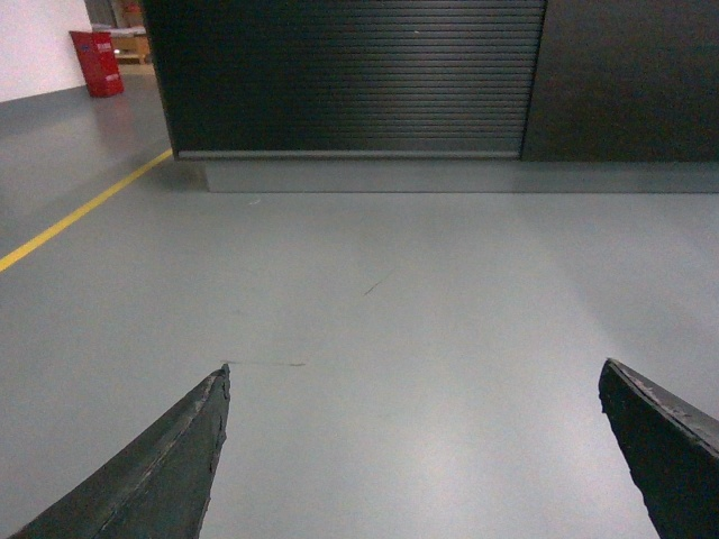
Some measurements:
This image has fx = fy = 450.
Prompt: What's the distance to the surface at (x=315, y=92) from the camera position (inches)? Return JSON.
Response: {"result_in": 65.1}

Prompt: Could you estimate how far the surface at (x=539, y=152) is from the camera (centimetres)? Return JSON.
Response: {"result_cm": 173.1}

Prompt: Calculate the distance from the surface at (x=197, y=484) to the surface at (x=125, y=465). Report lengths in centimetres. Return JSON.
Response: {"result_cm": 1.7}

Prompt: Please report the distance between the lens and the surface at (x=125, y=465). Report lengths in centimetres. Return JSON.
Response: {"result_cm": 7.1}

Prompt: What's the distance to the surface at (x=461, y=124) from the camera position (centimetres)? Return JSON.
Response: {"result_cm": 169.4}

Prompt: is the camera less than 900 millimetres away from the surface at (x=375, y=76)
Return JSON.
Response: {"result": false}

